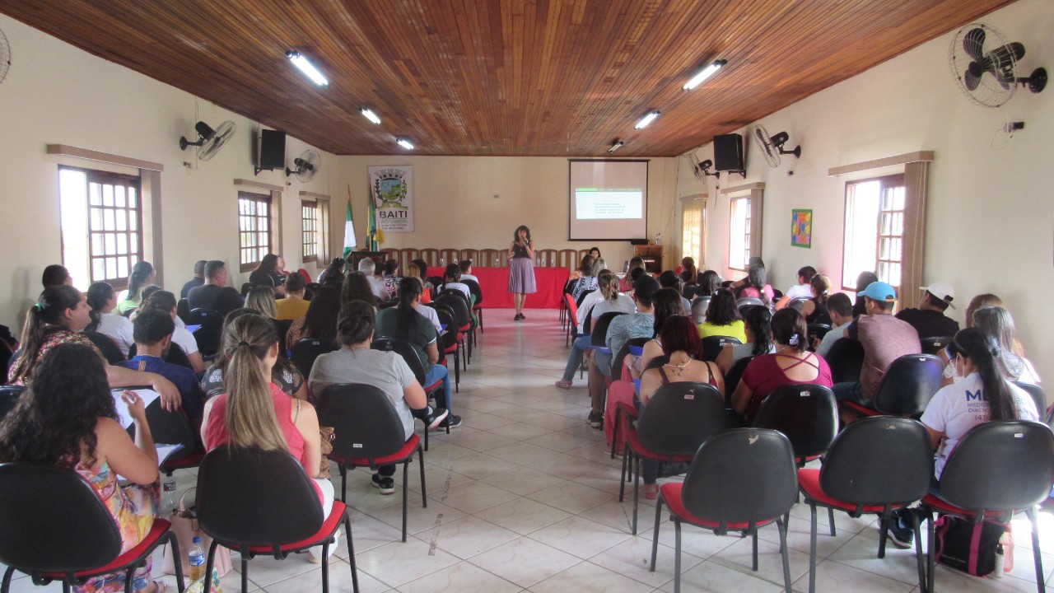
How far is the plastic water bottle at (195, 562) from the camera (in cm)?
272.3
